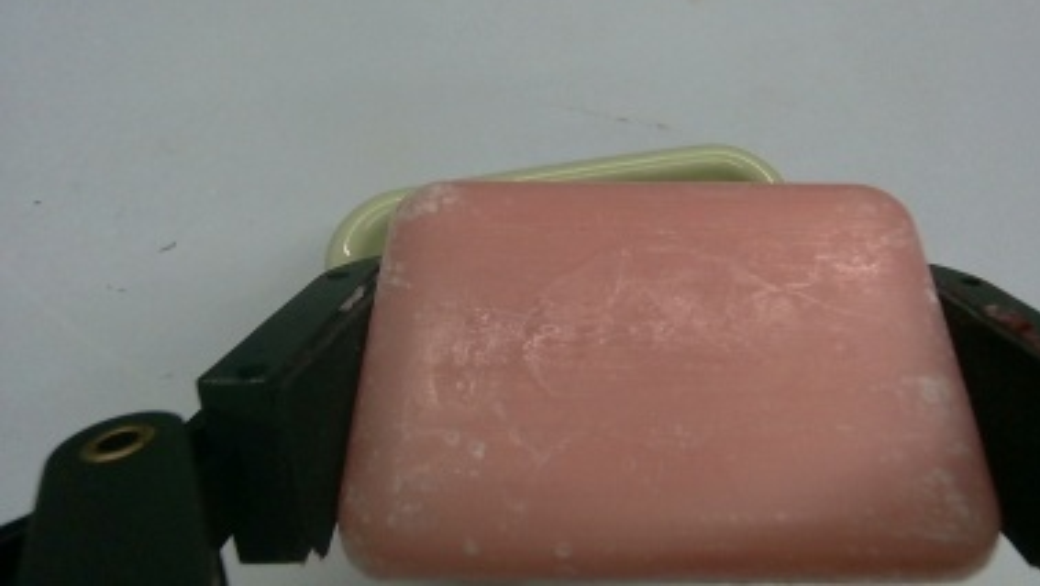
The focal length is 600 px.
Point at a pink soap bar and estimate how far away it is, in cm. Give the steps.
Position in the image: (661, 403)
Edges: (362, 379), (962, 384)
Size in the image = √((962 - 362)² + (384 - 379)²) = 600 px
Real size ≈ 7.2 cm
Distance from the camera = focal length × real size / size in the image = 600 × 7.2 / 600 = 7.2 cm
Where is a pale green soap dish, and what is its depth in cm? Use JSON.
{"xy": [694, 163], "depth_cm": 16.7}
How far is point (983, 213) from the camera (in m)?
0.206
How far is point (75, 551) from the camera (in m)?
0.049
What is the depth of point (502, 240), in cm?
7.7
